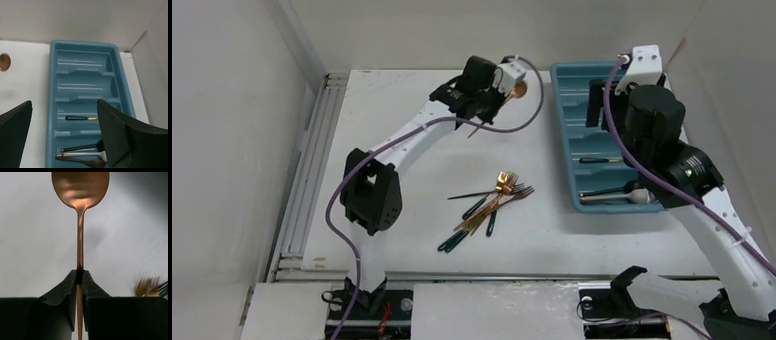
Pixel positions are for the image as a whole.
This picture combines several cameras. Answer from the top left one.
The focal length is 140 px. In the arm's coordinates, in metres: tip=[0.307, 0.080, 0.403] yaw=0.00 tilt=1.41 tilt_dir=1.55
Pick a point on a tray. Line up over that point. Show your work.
Tray: pixel (52, 105)
Where the gripper would land: (55, 145)
Gap right in the image ≈ -0.018 m
Gap up in the image ≈ 0.115 m
Image right, in the arm's axes = (cos(yaw), sin(yaw)) = (cos(0.00), sin(0.00)) = (1.000, 0.000)
Image up, in the arm's axes = (-sin(yaw), cos(yaw)) = (0.000, 1.000)
Move = gap right × image right + gap up × image up = -0.018 × (1.000, 0.000) + 0.115 × (0.000, 1.000) = (-0.018, 0.115) m
Target = tip + move = (0.307, 0.080) + (-0.018, 0.115) = (0.289, 0.195) m
Length of the move = √((-0.018)² + 0.115²) = 0.116 m
Lined up already (within 0.02 m)? 0.116 ≥ 0.02, so no
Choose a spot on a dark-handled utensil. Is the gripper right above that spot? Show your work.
Dark-handled utensil: pixel (80, 118)
Where the gripper would land: (55, 145)
Gap right in the image ≈ 0.090 m
Gap up in the image ≈ 0.097 m
Image right, in the arm's axes = (cos(yaw), sin(yaw)) = (cos(0.00), sin(0.00)) = (1.000, 0.000)
Image up, in the arm's axes = (-sin(yaw), cos(yaw)) = (0.000, 1.000)
Move = gap right × image right + gap up × image up = 0.090 × (1.000, 0.000) + 0.097 × (0.000, 1.000) = (0.090, 0.097) m
Target = tip + move = (0.307, 0.080) + (0.090, 0.097) = (0.397, 0.177) m
Length of the move = √(0.090² + 0.097²) = 0.132 m
Lined up (within 0.02 m)? 0.132 ≥ 0.02, so no
